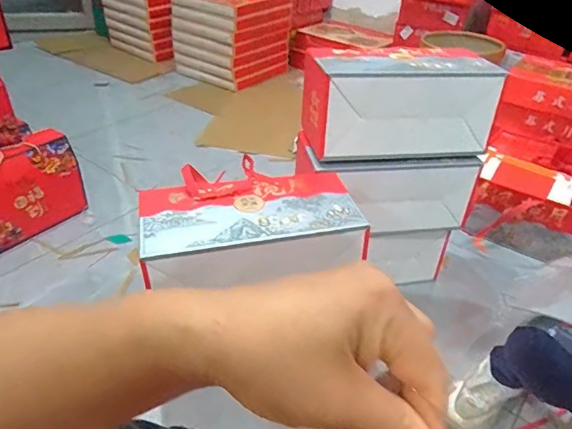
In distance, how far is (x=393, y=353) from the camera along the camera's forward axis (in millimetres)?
180

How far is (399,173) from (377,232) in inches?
6.19

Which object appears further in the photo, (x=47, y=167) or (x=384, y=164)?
(x=47, y=167)

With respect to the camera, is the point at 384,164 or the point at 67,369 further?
the point at 384,164

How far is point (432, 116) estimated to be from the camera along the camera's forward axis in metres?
1.08

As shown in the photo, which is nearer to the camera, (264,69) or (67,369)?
(67,369)

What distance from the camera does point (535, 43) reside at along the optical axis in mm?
2072

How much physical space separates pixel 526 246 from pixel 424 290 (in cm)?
36.5

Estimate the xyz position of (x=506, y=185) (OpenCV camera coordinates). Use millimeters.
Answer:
(685, -90, 1463)

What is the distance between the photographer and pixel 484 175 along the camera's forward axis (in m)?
1.49

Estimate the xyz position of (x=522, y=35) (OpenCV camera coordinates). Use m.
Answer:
(1.049, -0.796, 2.093)

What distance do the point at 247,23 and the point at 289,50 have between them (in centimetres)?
38.3

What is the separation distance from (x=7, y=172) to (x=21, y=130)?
207 mm

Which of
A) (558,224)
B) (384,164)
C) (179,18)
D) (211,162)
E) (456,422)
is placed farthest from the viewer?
(179,18)

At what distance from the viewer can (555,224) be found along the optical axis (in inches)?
54.36

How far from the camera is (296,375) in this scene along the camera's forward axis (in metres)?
0.17

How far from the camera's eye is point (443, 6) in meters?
2.22

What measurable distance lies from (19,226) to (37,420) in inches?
51.85

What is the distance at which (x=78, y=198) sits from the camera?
147.4 centimetres

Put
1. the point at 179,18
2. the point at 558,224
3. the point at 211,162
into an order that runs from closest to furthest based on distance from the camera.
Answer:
the point at 558,224, the point at 211,162, the point at 179,18

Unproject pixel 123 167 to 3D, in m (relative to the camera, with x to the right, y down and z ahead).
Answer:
(-0.701, -0.201, 2.029)

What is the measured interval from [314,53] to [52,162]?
0.86m

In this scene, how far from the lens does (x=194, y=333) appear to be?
0.587 ft
